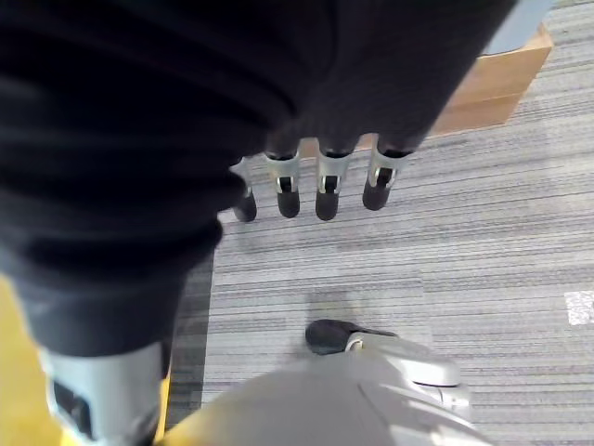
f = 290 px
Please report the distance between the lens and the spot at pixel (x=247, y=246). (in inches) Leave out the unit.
27.8
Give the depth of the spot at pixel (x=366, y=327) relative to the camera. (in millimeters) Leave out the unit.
570
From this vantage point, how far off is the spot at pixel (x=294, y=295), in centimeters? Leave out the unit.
63.3
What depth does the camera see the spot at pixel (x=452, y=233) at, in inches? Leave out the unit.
22.8
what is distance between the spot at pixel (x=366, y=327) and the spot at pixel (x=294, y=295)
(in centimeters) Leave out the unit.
15.8
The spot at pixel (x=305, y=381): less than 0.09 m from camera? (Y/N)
N
